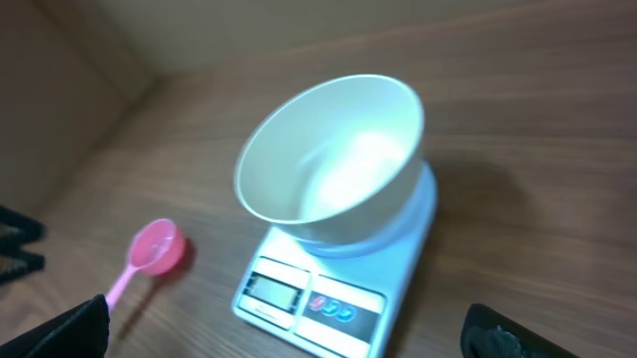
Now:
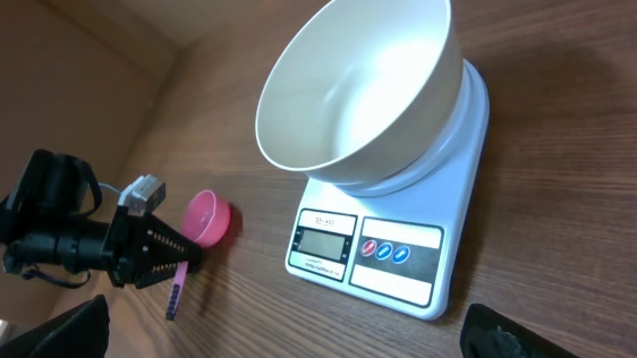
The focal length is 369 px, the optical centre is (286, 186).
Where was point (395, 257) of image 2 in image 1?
[340, 315]
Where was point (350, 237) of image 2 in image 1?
[302, 290]
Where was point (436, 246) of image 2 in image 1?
[379, 311]
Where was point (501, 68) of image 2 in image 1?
[448, 172]
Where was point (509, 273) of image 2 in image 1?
[434, 344]
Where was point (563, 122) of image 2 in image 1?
[489, 227]
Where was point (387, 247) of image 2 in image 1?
[335, 305]
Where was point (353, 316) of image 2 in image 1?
out of view
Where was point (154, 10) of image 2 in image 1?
[143, 36]
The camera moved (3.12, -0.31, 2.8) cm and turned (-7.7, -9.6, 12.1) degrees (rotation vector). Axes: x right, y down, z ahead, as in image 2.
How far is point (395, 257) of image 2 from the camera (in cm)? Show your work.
Match in image 1: (340, 315)
Lens distortion: small
Corrected for the turn = (340, 315) rotated by (7.7, 9.6, -12.1) degrees = (423, 246)
Shift in x = 423 - 395 = 28 px
Pixels from centre = 423 - 286 = 137 px
Depth = (focal length * move right - pixels from centre * move ahead) / shift = (369 * 3.12 - 137 * 2.8) / 28 = (1151.28 - 383.6) / 28 = 767.68 / 28 = 27.4 cm
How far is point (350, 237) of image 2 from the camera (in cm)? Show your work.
Match in image 1: (302, 290)
Lens distortion: small
Corrected for the turn = (302, 290) rotated by (7.7, 9.6, -12.1) degrees = (380, 228)
Shift in x = 380 - 350 = 30 px
Pixels from centre = 380 - 286 = 94 px
Depth = (focal length * move right - pixels from centre * move ahead) / shift = (369 * 3.12 - 94 * 2.8) / 30 = (1151.28 - 263.2) / 30 = 888.08 / 30 = 29.6 cm
